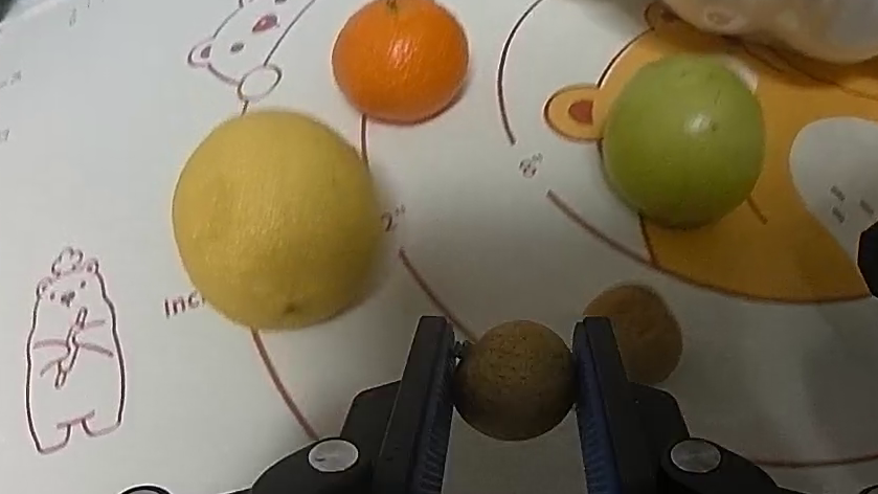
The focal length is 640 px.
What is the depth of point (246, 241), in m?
0.135
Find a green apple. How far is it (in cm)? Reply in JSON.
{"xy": [685, 129], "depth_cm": 16.7}
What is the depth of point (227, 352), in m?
0.165
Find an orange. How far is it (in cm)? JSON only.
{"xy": [401, 53], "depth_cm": 20.2}
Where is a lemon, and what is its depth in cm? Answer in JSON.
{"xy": [272, 204], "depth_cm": 13.7}
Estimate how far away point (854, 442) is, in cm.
14.0
